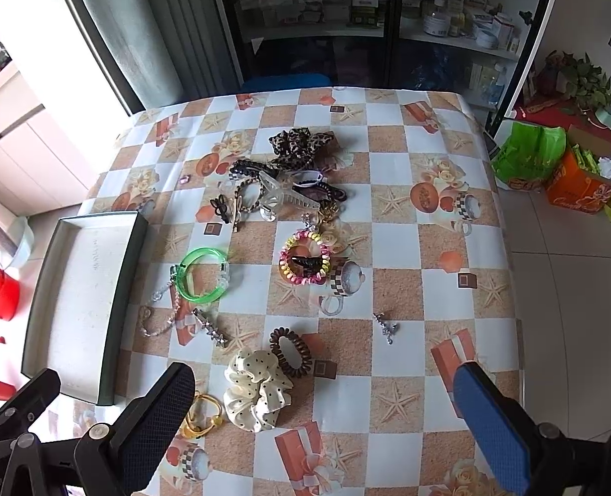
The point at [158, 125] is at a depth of 576 millimetres.
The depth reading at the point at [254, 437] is 299 millimetres.
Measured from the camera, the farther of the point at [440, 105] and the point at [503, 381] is the point at [440, 105].
